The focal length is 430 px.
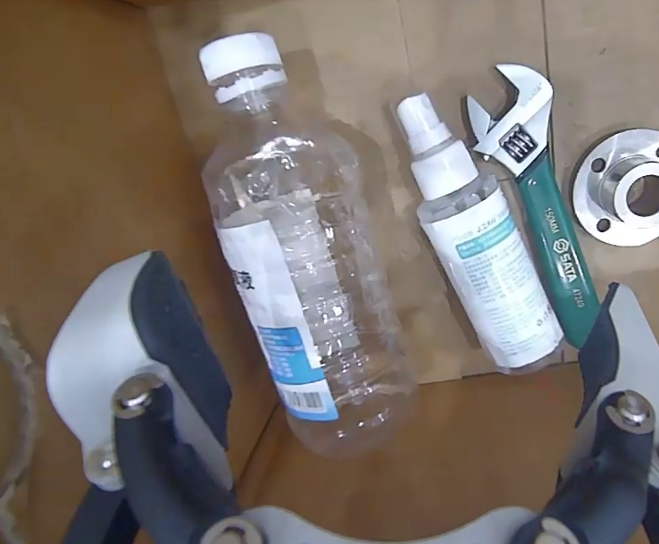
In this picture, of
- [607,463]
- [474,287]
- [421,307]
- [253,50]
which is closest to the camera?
[607,463]

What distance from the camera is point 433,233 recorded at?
0.183 metres

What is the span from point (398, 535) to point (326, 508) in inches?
1.48

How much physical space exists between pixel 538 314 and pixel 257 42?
0.537 ft

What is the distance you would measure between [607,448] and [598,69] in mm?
177

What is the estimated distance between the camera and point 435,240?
18.4cm

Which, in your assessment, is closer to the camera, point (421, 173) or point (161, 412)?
point (161, 412)

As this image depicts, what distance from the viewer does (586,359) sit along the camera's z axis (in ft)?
0.330

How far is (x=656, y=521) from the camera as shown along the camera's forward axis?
0.070 m

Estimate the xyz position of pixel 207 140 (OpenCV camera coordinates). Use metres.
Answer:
(-0.061, -0.067, 0.225)

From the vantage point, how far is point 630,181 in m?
0.168

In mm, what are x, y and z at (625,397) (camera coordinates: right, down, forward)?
(60, 26, 78)

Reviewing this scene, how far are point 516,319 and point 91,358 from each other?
0.527 ft

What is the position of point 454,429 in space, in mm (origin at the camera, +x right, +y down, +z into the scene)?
(64, 81, 214)

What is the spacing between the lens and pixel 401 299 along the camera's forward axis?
0.774 feet

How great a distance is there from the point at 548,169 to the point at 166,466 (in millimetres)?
188

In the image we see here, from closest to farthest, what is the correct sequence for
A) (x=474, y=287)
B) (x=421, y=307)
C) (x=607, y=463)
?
(x=607, y=463) < (x=474, y=287) < (x=421, y=307)

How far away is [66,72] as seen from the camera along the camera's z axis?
16.5 centimetres

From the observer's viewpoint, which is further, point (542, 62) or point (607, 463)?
point (542, 62)

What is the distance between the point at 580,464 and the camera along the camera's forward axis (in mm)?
73

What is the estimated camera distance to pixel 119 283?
104 mm

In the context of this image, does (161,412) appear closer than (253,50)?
Yes

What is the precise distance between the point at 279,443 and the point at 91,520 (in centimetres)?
16.8
